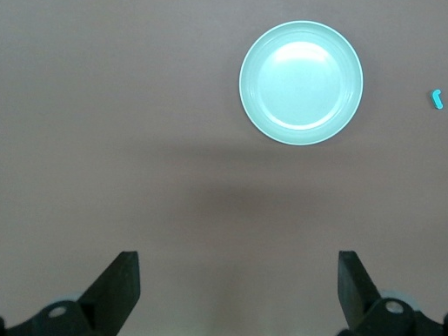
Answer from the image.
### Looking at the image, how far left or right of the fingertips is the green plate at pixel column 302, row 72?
Right by 7.7 cm

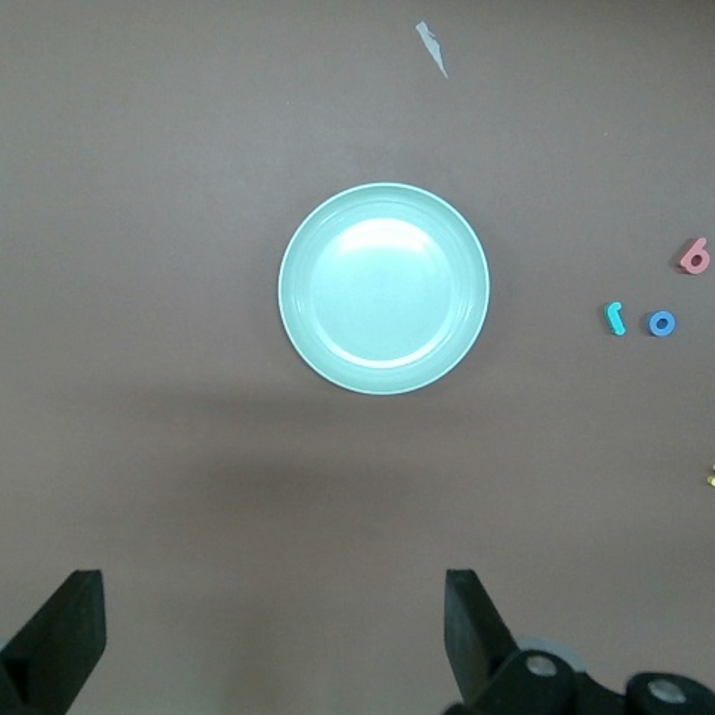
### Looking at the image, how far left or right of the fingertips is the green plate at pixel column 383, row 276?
Right by 7.8 cm

